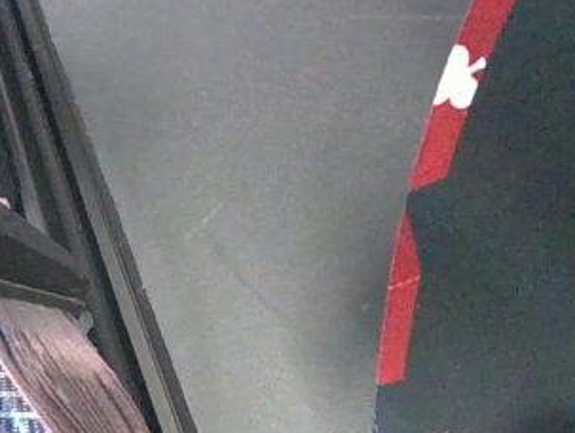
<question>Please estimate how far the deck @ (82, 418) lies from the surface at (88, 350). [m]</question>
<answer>Approximately 0.016 m.</answer>
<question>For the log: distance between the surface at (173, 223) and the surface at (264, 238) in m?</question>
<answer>approx 0.044 m</answer>
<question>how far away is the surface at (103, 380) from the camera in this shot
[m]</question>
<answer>Its depth is about 0.105 m.</answer>
